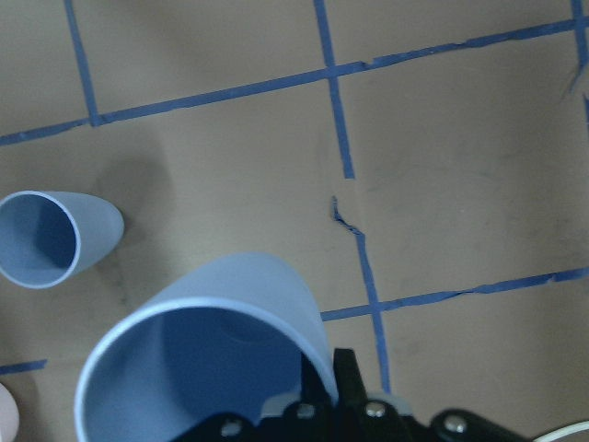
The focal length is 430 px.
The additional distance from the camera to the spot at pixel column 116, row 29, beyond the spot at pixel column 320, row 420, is 30.9cm.
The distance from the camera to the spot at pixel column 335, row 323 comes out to 43.9cm.
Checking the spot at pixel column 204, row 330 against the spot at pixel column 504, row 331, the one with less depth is the spot at pixel column 204, row 330.
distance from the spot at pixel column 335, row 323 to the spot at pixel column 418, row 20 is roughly 30.9cm
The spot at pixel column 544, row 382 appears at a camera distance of 43.5cm.
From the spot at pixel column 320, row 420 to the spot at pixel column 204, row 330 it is 11.3cm.
